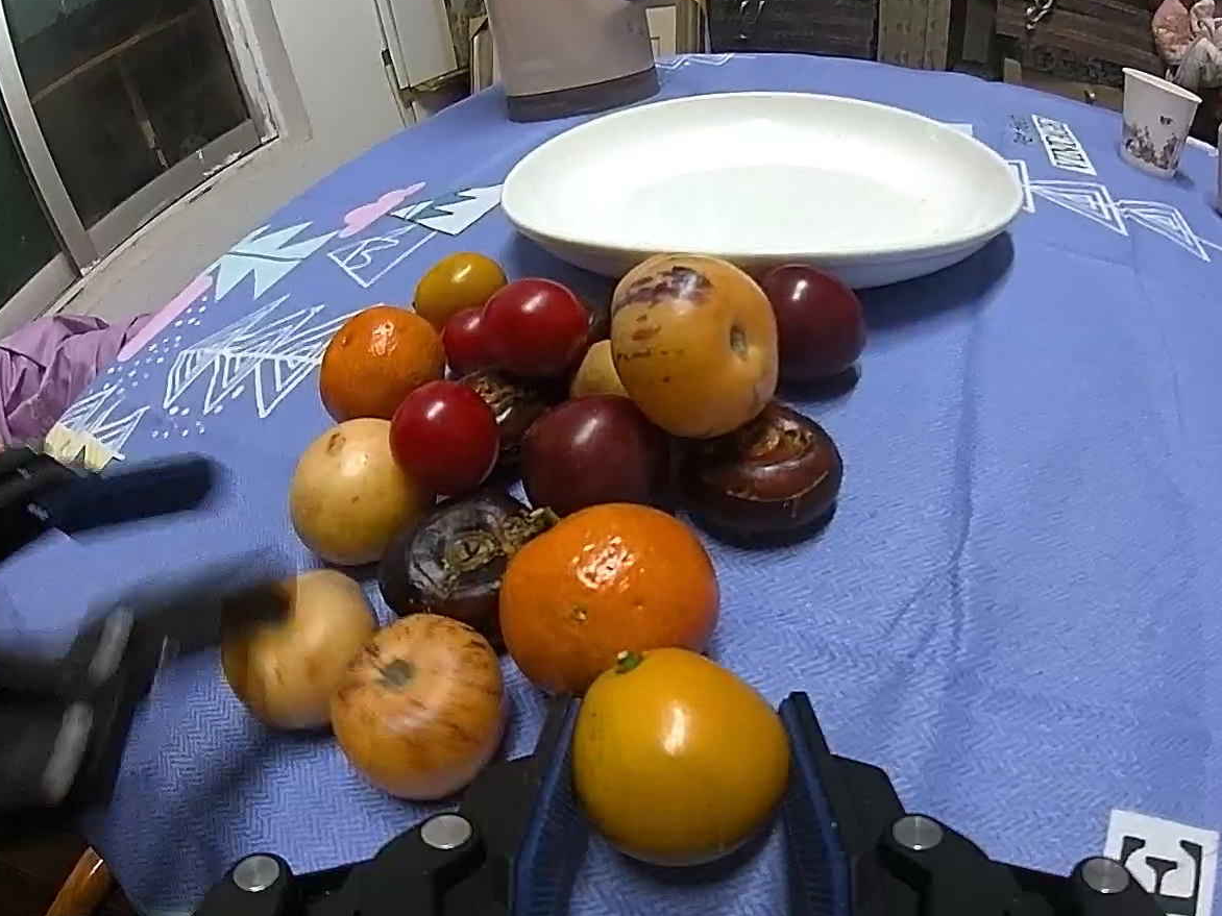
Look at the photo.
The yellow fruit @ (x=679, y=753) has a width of 3.8 centimeters.
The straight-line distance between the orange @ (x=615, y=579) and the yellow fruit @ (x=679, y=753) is 3.8 centimeters.
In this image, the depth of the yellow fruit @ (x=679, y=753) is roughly 9.8 centimeters.
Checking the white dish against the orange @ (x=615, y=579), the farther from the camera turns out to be the white dish.
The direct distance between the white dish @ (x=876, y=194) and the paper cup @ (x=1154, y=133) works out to 31.7 centimeters.
